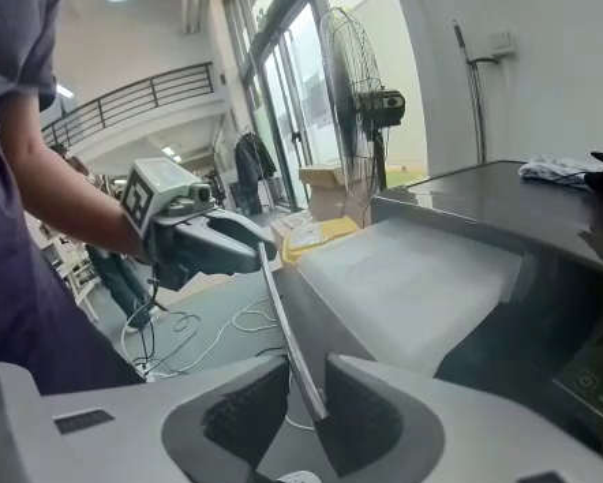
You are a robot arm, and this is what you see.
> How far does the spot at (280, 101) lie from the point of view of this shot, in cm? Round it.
260 cm
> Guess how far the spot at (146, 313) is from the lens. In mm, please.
1479 mm
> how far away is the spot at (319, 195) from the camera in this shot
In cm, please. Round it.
154 cm
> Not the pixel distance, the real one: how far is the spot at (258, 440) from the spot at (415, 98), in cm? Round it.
150 cm
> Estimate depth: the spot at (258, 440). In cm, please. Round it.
7 cm
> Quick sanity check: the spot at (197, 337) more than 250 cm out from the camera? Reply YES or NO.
NO
